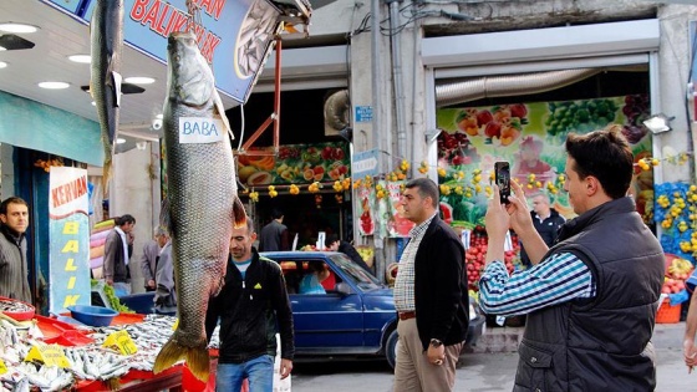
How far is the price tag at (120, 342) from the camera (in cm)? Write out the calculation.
Opposite edges: (102, 345), (136, 345)
Physical span ≈ 22.2 cm
Span in the image = 136 - 102 = 34 px
Focal length ≈ 1010 px
Depth = focal length · physical span / span in the image = 1010 · 22.2 / 34 = 659.5 cm
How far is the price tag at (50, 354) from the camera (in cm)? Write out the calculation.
Opposite edges: (25, 357), (70, 364)
Physical span ≈ 26.1 cm
Span in the image = √((70 - 25)² + (364 - 357)²) = 46 px
Depth = focal length · physical span / span in the image = 1010 · 26.1 / 46 = 573.1 cm
